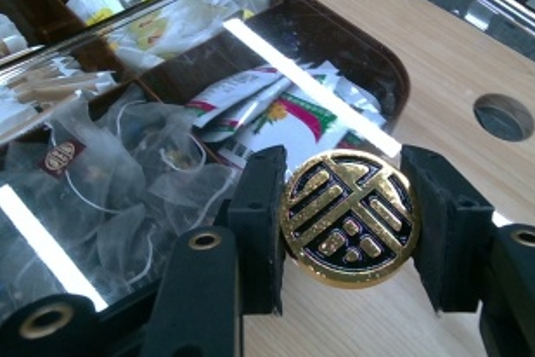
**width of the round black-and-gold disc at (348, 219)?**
Roughly 1.2 inches.

